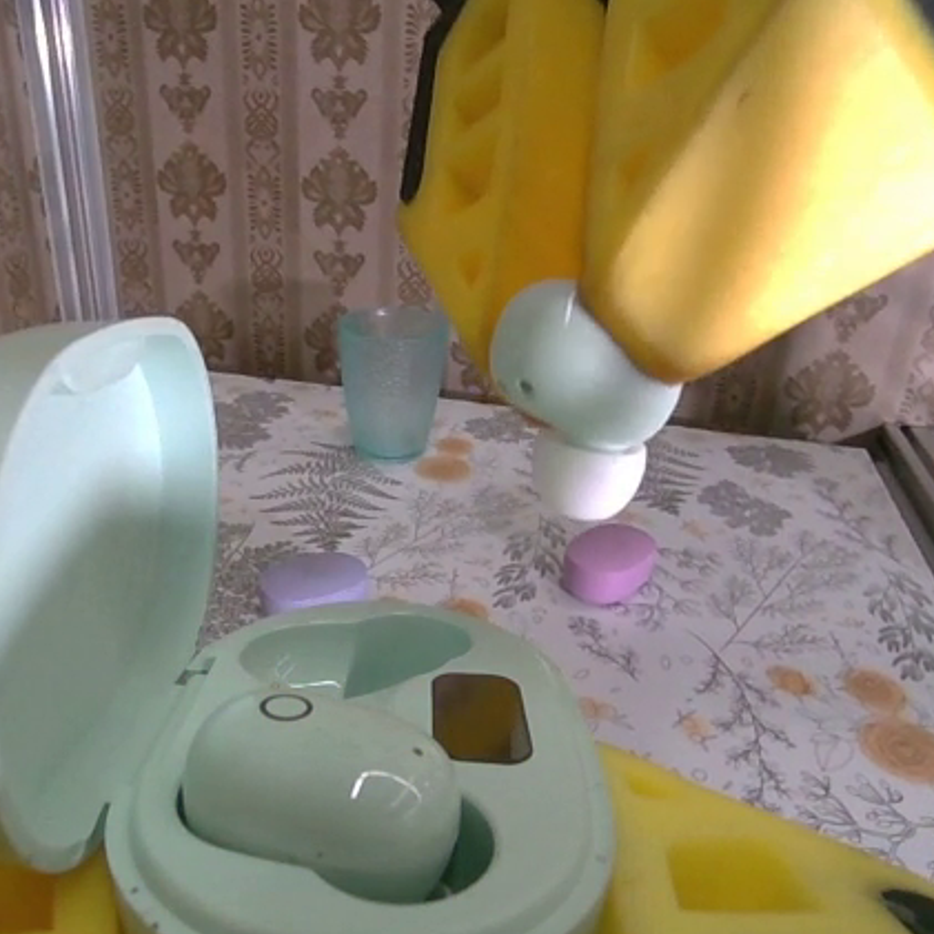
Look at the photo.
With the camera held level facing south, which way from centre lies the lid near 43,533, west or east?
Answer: East.
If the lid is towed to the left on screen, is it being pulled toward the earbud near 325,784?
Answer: No.
